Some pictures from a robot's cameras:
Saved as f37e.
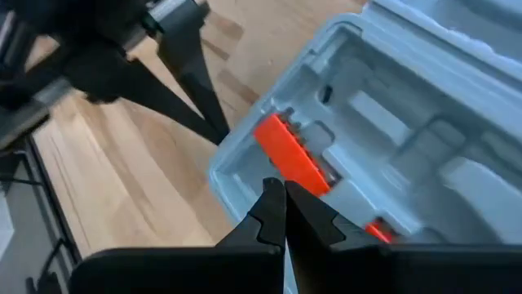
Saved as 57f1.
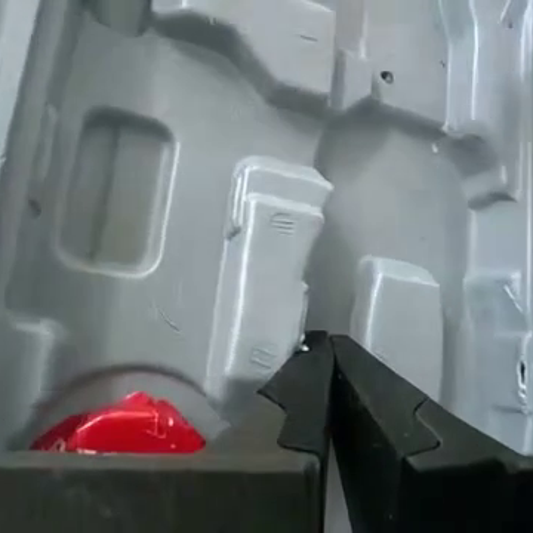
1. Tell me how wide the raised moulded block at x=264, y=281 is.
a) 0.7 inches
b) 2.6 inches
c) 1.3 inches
a
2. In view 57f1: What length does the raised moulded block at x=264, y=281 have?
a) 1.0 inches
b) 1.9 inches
b
